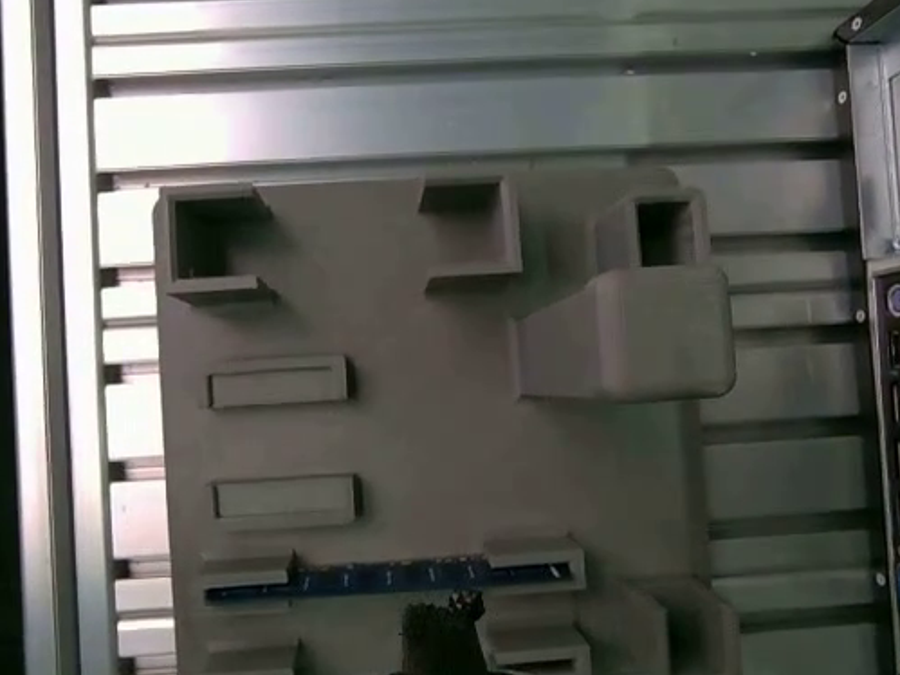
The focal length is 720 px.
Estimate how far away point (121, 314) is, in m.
0.29
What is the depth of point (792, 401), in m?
0.30
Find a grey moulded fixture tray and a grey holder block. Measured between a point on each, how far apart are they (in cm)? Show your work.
Grey moulded fixture tray: pixel (403, 363), depth: about 28.8 cm
Grey holder block: pixel (646, 332), depth: about 15.2 cm
Offset across the image: about 5.1 cm
Depth offset = 28.8 - 15.2 = 13.6 cm
Distance = sqrt(offset across the image^2 + depth offset^2) = sqrt(5.1^2 + 13.6^2) = 14.5 cm
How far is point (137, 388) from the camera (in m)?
0.29
